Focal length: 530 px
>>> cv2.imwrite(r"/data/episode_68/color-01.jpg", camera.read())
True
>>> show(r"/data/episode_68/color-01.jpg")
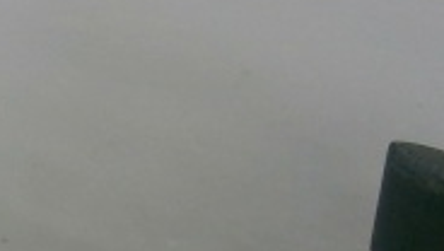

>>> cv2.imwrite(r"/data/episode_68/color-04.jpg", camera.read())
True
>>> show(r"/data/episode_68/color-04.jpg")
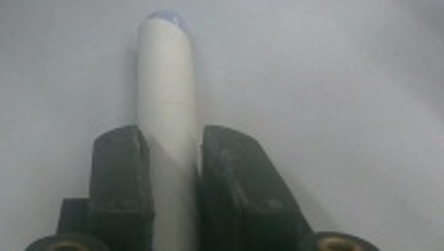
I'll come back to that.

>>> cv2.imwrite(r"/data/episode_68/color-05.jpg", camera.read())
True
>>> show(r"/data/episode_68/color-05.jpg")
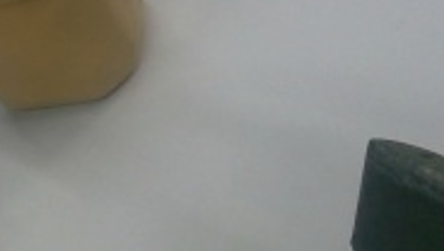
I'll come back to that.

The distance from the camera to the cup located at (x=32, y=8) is 17 cm.
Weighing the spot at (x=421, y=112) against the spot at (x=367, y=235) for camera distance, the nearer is the spot at (x=367, y=235).
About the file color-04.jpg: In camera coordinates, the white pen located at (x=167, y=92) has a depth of 10 cm.
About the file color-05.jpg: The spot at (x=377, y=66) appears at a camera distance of 20 cm.
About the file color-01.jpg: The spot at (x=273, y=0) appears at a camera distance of 18 cm.
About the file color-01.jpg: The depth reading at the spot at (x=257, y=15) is 17 cm.
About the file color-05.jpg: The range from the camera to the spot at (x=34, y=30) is 18 cm.
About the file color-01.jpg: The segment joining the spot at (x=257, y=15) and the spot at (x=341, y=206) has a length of 7 cm.
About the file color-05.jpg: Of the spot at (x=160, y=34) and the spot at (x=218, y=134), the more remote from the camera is the spot at (x=160, y=34).
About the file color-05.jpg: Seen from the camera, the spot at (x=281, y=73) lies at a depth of 21 cm.
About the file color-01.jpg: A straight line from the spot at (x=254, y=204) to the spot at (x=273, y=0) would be 8 cm long.
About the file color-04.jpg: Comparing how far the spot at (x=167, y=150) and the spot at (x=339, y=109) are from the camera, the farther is the spot at (x=339, y=109).
